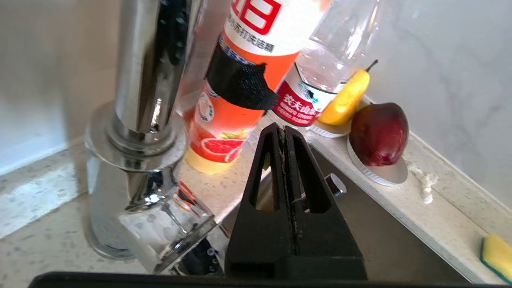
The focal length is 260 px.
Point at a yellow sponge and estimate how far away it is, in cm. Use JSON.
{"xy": [497, 250], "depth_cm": 34.2}
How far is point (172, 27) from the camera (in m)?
0.078
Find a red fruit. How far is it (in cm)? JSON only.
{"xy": [379, 128], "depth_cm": 33.2}
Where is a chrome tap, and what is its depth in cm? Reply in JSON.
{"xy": [141, 227], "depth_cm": 12.4}
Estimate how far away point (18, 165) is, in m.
0.139
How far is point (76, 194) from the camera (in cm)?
17.9
